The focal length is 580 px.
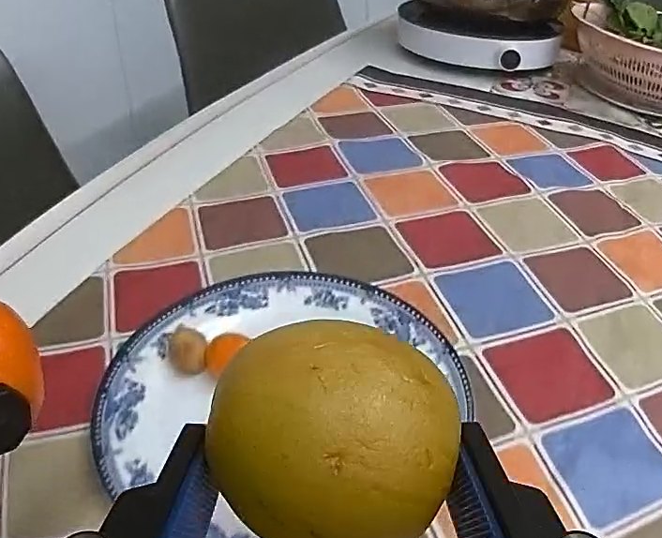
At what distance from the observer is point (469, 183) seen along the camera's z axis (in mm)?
521

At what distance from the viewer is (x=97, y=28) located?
3.319 feet

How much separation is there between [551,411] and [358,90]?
0.50 metres

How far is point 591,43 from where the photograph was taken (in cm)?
65.0

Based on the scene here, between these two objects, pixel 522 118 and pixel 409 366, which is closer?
pixel 409 366

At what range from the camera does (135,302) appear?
1.328 ft

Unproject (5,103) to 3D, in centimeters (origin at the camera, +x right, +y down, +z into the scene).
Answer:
(-49.4, -25.4, 75.4)

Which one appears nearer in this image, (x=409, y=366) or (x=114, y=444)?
(x=409, y=366)

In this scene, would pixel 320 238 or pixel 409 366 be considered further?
pixel 320 238

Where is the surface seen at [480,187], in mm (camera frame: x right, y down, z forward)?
(136, -74, 514)

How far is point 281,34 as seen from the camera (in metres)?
0.95

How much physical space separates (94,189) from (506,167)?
0.41m

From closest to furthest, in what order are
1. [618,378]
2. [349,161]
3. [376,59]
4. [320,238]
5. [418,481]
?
1. [418,481]
2. [618,378]
3. [320,238]
4. [349,161]
5. [376,59]

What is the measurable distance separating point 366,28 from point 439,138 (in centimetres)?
44.0

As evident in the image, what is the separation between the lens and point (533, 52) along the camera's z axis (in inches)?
27.80

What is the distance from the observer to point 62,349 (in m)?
0.37

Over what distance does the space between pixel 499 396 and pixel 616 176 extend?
1.069 ft

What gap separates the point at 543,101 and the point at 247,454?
2.280ft

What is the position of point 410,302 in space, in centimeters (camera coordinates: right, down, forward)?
(5.5, 2.3, 39.6)

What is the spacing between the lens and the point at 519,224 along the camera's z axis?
0.47 m

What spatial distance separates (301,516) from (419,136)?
1.802 ft

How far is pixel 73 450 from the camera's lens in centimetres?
30.4

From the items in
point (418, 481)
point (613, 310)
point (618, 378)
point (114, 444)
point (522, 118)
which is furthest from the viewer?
point (522, 118)
